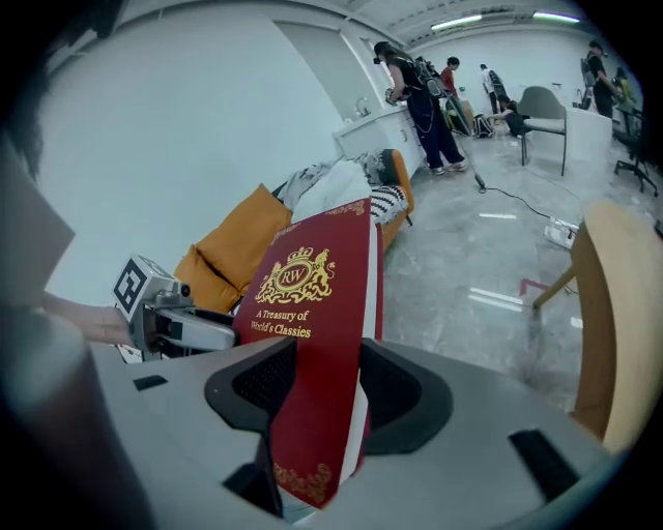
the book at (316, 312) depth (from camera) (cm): 10.9
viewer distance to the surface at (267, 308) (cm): 12.9
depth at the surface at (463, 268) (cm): 63.2
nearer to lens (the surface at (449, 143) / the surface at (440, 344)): surface at (440, 344)
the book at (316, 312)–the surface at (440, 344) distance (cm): 62.8
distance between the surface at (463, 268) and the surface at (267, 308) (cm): 85.5
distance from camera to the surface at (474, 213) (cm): 79.5
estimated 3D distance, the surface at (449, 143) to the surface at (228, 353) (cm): 199.5
